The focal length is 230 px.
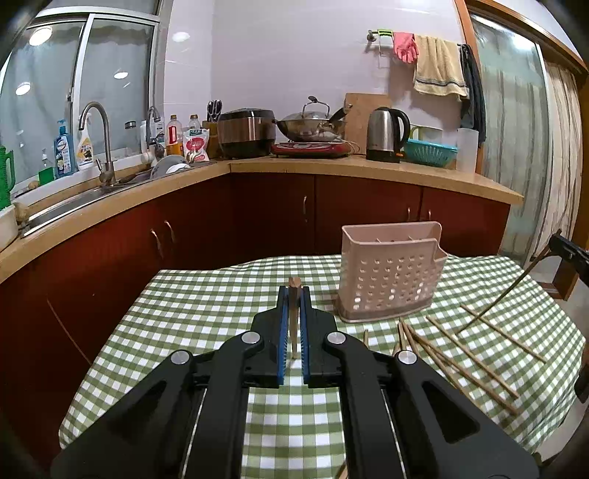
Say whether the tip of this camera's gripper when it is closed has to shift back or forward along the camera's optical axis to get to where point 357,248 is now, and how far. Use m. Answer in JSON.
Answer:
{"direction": "forward", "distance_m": 0.156}

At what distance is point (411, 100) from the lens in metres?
0.94

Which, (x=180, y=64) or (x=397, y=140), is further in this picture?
(x=180, y=64)

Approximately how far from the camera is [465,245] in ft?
2.11

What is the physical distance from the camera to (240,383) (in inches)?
2.27

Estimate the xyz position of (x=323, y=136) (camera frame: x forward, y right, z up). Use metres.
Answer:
(0.885, 0.121, 0.427)

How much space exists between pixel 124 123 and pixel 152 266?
1015mm

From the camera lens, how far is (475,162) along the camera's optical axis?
0.76 m

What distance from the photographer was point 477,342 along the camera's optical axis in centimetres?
25.6

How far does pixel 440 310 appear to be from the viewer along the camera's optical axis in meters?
0.34

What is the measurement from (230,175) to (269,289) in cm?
60.1

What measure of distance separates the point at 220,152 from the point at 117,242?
2.573 feet

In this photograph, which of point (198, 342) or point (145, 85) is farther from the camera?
point (145, 85)

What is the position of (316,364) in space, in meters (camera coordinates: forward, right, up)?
(0.070, 0.007, -0.043)

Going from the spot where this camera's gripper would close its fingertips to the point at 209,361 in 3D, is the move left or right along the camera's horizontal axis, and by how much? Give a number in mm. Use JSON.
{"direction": "left", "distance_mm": 31}

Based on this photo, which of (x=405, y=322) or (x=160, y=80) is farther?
(x=160, y=80)

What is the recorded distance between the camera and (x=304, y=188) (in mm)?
786

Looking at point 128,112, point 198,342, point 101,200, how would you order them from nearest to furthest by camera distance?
point 198,342, point 101,200, point 128,112

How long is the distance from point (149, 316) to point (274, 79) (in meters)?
1.40

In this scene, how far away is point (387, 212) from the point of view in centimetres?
71.2

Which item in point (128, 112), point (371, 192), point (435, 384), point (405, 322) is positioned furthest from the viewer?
point (128, 112)

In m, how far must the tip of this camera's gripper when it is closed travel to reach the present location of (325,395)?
0.19

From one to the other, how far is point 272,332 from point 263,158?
0.93 m

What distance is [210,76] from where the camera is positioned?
4.124 feet

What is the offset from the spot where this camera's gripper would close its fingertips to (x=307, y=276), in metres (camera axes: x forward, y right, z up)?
(0.338, 0.026, -0.045)

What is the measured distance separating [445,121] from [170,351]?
1.44 m

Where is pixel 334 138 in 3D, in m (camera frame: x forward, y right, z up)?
(0.925, 0.173, 0.437)
